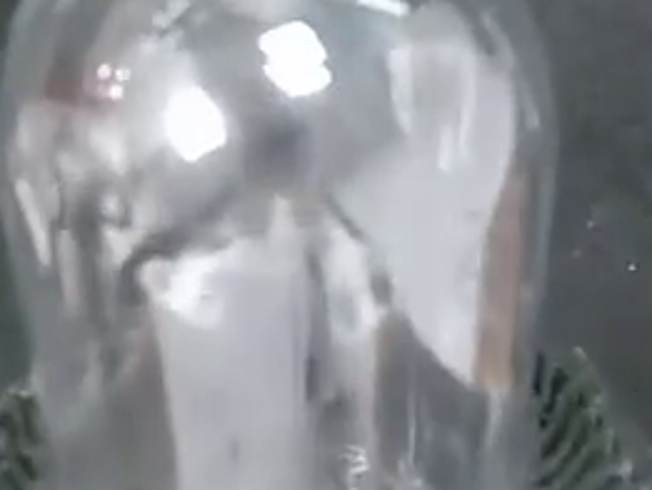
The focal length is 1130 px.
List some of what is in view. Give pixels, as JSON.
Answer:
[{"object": "clear bottle", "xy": [273, 203]}]

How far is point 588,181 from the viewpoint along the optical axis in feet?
0.59

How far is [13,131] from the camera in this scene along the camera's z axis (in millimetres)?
166

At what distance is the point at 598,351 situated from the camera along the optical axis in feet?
0.60

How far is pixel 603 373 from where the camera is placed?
182 mm

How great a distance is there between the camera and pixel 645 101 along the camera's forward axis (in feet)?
0.58
